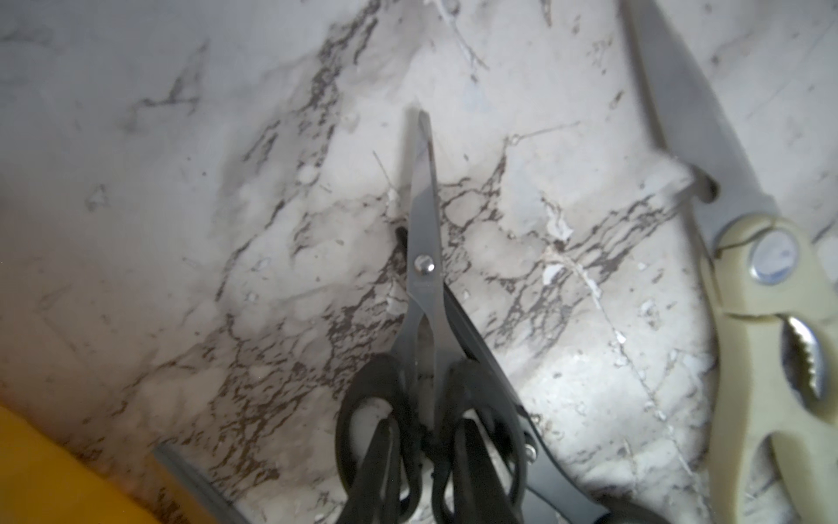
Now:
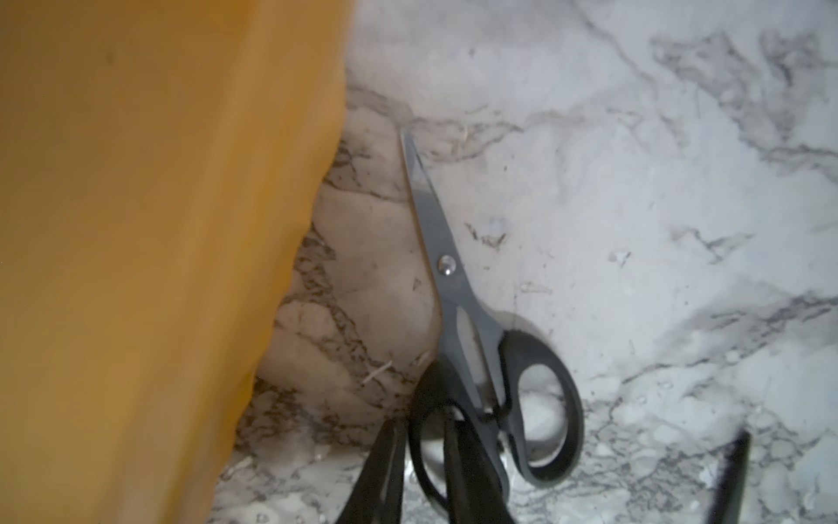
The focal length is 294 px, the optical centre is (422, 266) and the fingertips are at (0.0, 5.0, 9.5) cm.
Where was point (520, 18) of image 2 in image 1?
out of view
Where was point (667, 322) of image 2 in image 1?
[204, 207]
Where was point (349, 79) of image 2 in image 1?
out of view
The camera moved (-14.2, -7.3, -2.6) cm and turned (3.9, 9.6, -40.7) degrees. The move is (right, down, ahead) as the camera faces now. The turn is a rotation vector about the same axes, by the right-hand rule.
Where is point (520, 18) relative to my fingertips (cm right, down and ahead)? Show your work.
Match in image 1: out of view, so can't triangulate
Depth by eye ≈ 8.8 cm
Right of the camera ≈ 2.9 cm
Down from the camera ≈ -7.0 cm
From the fingertips = (right, down, depth) - fingertips = (2.9, -7.0, 8.8) - (0.0, 5.0, 9.5) = (2.9, -12.0, -0.7) cm
Between the fingers? no
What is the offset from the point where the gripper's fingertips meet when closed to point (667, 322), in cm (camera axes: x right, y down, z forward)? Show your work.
Match in image 1: (204, 207)
Lens distortion: small
Corrected for the turn = (204, 207) rotated by (-3.9, -9.6, 40.7) degrees = (229, 62)
Shift in x = 229 - 667 = -438 px
Pixels from centre = 229 - 422 = -193 px
Depth = (focal length · move right - pixels from centre · move ahead) / shift = (294 · (-14.2) - (-193) · (-2.6)) / (-438) = (-4174.8 - 501.8) / (-438) = -4676.6 / (-438) = 10.7 cm
Right of the camera = (x - centre x) · depth / focal length = (667 - 422) · 10.7 / 294 = 8.9 cm
Down from the camera = (y - centre y) · depth / focal length = (322 - 266) · 10.7 / 294 = 2.0 cm
From the fingertips = (right, down, depth) - fingertips = (8.9, 2.0, 10.7) - (0.0, 5.0, 9.5) = (8.9, -3.0, 1.2) cm
Between the fingers? no
